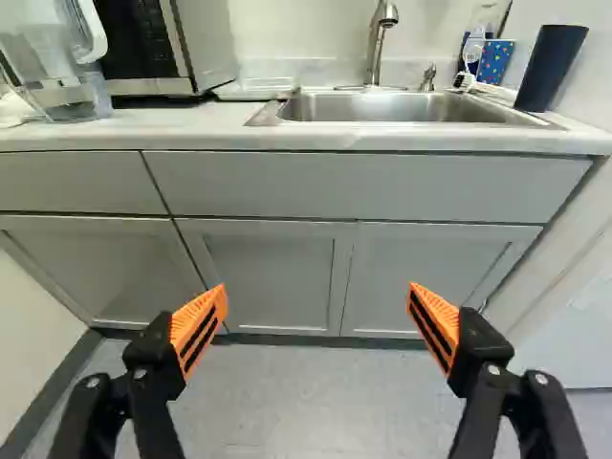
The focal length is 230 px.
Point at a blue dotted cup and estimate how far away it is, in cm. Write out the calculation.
Location: (498, 52)
Opposite edges: (482, 57), (507, 64)
Size in pixels = sqrt((507 - 482)**2 + (64 - 57)**2) = 26 px
Physical size ~ 7.8 cm
Distance from the camera = focal length * physical size / size in pixels = 230 * 7.8 / 26 = 69.0 cm
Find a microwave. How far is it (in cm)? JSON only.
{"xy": [170, 47], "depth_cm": 50.6}
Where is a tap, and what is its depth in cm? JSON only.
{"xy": [385, 18], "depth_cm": 53.8}
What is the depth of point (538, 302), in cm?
61.3
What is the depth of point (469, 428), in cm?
8.2
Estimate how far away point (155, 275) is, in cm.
70.0
